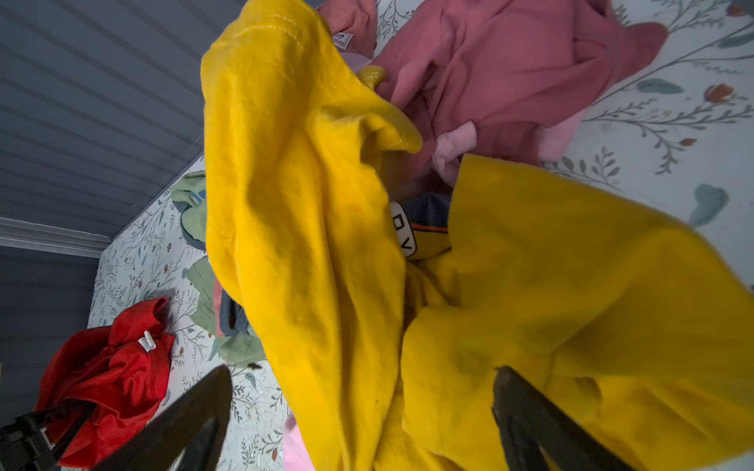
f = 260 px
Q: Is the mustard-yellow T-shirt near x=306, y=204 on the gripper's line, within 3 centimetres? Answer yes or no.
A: No
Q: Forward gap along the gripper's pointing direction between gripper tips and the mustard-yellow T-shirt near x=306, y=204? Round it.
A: 3 inches
